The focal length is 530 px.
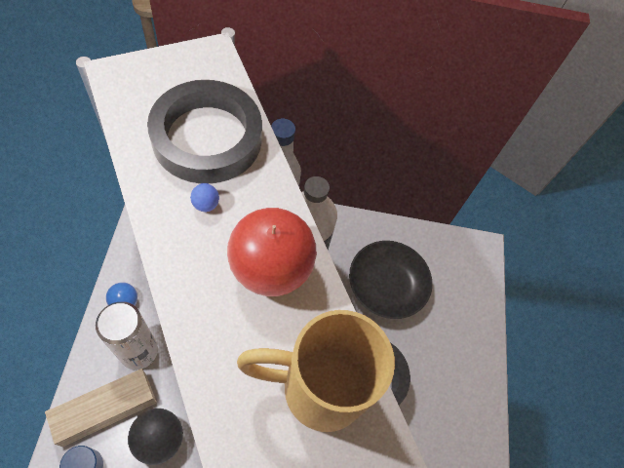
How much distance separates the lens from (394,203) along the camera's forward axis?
1.231 m

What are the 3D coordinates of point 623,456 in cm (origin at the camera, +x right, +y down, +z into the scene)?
(85.6, 61.3, 146.9)

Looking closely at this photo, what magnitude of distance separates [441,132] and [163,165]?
63.9cm

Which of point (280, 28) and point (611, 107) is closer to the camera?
point (280, 28)

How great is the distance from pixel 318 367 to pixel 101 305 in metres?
0.464

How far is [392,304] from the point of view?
2.673 ft

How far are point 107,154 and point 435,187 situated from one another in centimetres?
111.6

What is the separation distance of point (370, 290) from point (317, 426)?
444mm

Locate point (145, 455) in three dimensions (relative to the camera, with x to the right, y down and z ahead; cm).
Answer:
(-19.9, 26.5, 63.9)

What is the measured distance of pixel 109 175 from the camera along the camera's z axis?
1.710 metres

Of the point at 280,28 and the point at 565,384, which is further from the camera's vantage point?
the point at 565,384

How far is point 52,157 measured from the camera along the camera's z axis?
171.8 cm

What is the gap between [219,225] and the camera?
0.479 m

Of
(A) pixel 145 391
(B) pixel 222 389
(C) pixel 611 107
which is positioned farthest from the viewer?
(C) pixel 611 107

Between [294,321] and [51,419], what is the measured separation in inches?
16.25

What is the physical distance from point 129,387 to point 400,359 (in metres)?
0.361

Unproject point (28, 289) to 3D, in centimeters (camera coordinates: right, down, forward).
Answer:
(-80.2, 15.6, 151.3)

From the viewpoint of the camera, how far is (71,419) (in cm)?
66.8

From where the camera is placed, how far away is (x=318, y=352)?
1.413 ft

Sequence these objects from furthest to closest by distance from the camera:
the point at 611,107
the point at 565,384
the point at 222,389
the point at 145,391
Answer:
the point at 565,384 > the point at 611,107 > the point at 145,391 > the point at 222,389

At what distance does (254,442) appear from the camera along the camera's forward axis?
39.9 centimetres

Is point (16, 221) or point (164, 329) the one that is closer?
point (164, 329)

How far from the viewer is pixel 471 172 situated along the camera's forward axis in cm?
108.7
